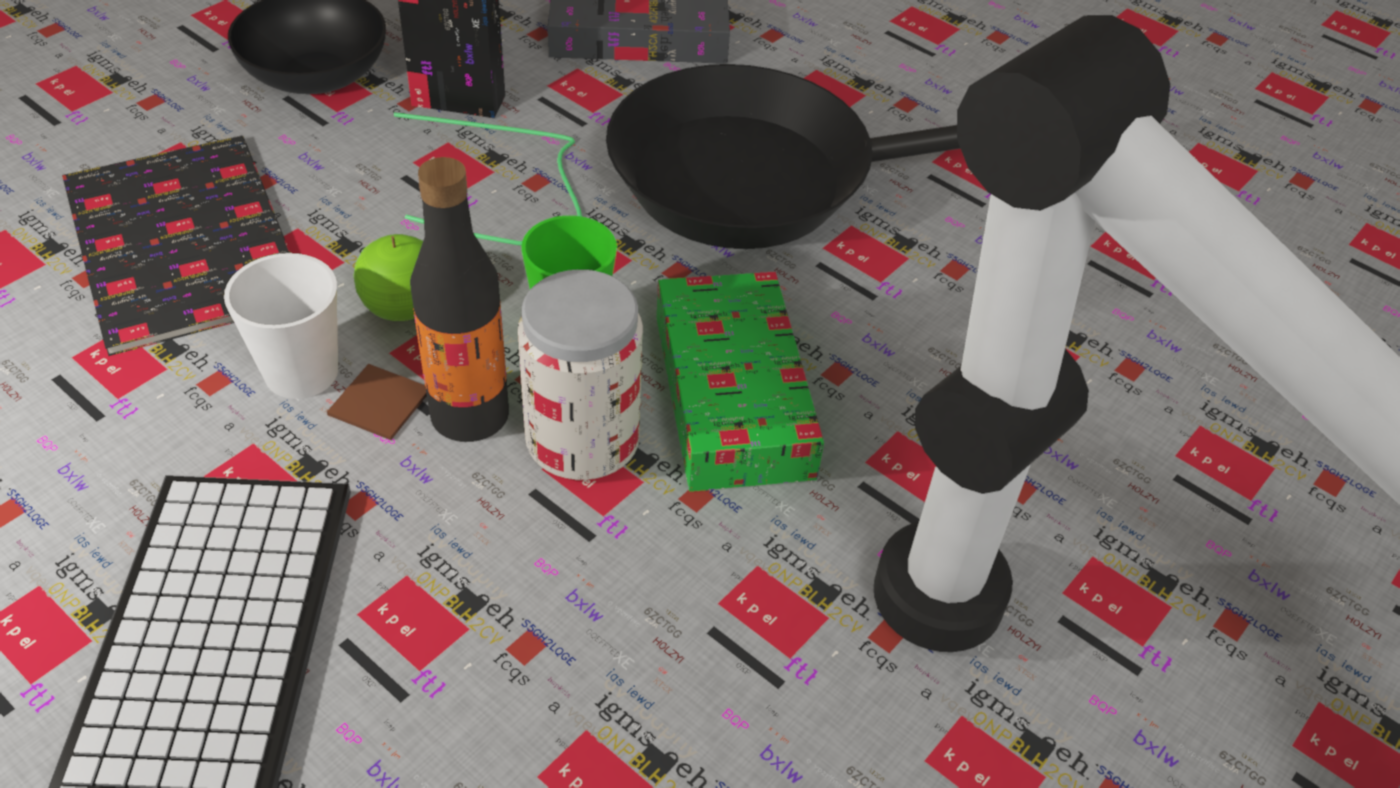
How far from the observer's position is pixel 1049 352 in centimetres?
70.0

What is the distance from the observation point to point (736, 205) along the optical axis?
117.7cm

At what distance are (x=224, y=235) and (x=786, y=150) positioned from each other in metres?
0.510

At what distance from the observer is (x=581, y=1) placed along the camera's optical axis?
1329 millimetres

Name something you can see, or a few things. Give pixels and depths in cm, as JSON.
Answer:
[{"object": "bowl", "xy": [307, 42], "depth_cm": 130.7}, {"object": "pan", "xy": [747, 153], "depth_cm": 122.9}]

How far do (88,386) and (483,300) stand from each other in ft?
1.128

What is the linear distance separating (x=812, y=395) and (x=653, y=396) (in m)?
0.125

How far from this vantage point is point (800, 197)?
46.83 inches

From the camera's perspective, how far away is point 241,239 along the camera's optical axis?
1.103 meters

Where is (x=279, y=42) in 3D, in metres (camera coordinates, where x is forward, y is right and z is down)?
(1.296, -0.417, -0.349)

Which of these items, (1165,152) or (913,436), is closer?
(1165,152)

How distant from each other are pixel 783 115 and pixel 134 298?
605 millimetres

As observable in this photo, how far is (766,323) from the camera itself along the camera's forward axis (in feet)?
3.343

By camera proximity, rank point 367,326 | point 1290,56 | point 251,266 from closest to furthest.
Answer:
point 251,266 < point 367,326 < point 1290,56

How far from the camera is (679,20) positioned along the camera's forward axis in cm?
131.5

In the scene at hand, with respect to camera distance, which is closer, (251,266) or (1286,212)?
(251,266)

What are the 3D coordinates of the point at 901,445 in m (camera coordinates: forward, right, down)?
(1.001, 0.154, 0.039)

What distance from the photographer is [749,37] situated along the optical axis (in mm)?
1368
